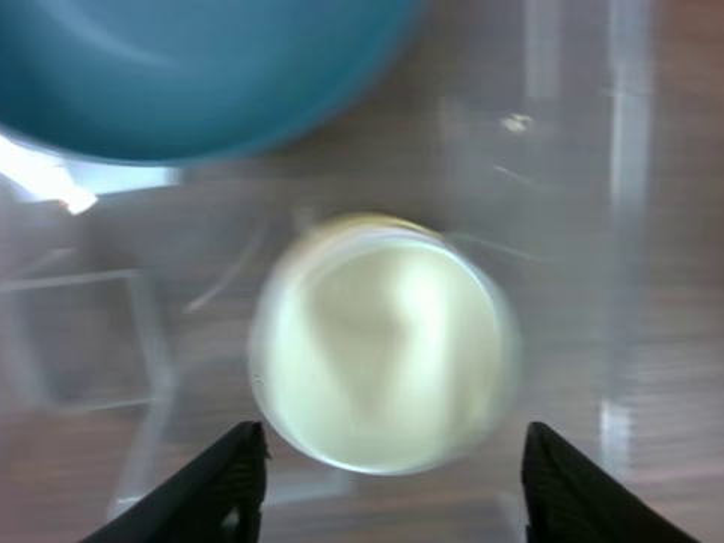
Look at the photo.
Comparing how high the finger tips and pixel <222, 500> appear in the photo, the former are higher.
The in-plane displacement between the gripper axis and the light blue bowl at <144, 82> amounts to 109 millimeters to the left and 54 millimeters up.
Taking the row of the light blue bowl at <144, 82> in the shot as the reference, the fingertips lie below it.
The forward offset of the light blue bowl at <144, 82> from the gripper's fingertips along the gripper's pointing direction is 152 millimeters.
